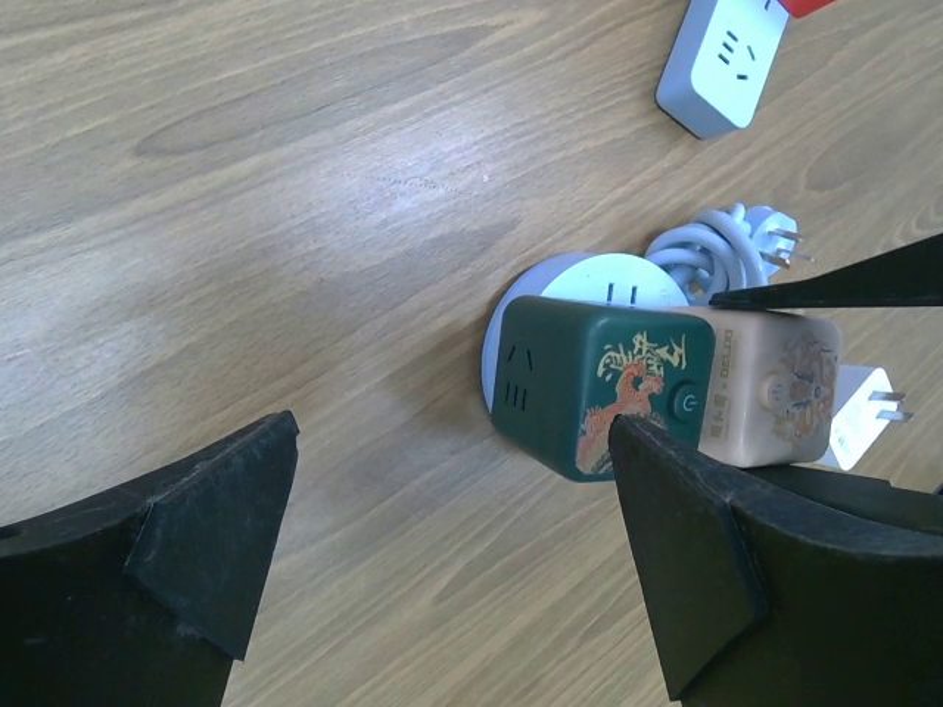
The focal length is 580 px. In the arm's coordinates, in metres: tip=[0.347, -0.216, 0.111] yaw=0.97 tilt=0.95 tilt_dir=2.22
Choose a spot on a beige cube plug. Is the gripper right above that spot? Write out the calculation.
Beige cube plug: pixel (774, 376)
Where the gripper would land: (366, 399)
Error right in the picture ≈ 0.119 m
Error up in the picture ≈ 0.010 m
Picture right, in the arm's axes = (cos(yaw), sin(yaw)) = (cos(0.97), sin(0.97)) = (0.565, 0.825)
Picture up, in the arm's axes = (-sin(yaw), cos(yaw)) = (-0.825, 0.565)
Move = error right * picture right + error up * picture up = 0.119 * (0.565, 0.825) + 0.010 * (-0.825, 0.565) = (0.059, 0.104) m
Goal = tip + move = (0.347, -0.216) + (0.059, 0.104) = (0.406, -0.112) m
Length of the move = sqrt(0.059^2 + 0.104^2) = 0.120 m
Lined up (within 0.02 m)? 0.120 >= 0.02, so no
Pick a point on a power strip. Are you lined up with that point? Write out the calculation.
Power strip: pixel (725, 50)
Where the gripper would land: (366, 399)
Error right in the picture ≈ 0.167 m
Error up in the picture ≈ 0.164 m
Picture right, in the arm's axes = (cos(yaw), sin(yaw)) = (cos(0.97), sin(0.97)) = (0.565, 0.825)
Picture up, in the arm's axes = (-sin(yaw), cos(yaw)) = (-0.825, 0.565)
Move = error right * picture right + error up * picture up = 0.167 * (0.565, 0.825) + 0.164 * (-0.825, 0.565) = (-0.041, 0.230) m
Goal = tip + move = (0.347, -0.216) + (-0.041, 0.230) = (0.306, 0.014) m
Length of the move = sqrt((-0.041)^2 + 0.230^2) = 0.234 m
Lined up (within 0.02 m)? 0.234 >= 0.02, so no
